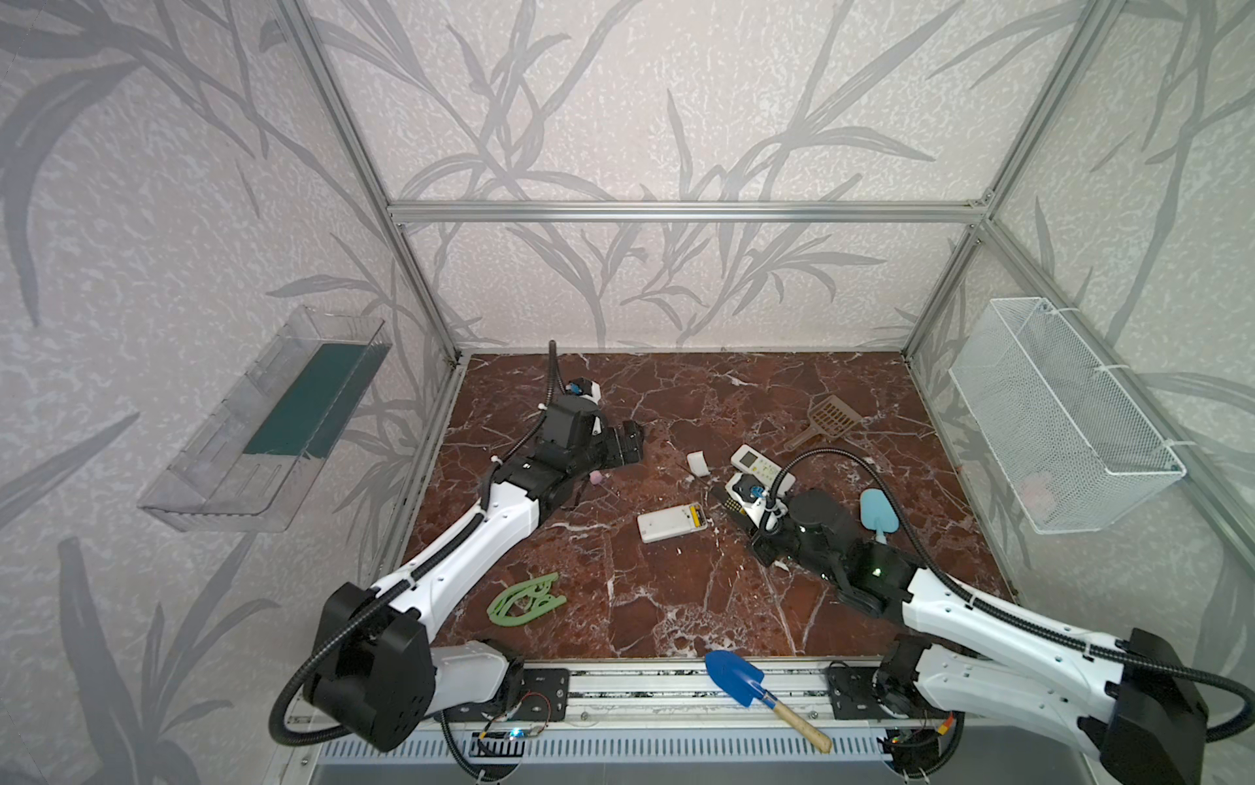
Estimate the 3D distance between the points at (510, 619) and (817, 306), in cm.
96.1
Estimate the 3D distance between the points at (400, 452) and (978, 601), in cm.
106.2
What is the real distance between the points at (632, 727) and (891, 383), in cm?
93.3
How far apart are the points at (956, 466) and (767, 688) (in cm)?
66.8
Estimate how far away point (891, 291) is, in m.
1.16
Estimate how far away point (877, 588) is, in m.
0.56
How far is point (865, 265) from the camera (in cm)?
110.6
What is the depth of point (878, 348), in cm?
129.6
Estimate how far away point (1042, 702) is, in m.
0.51
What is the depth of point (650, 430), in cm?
109.5
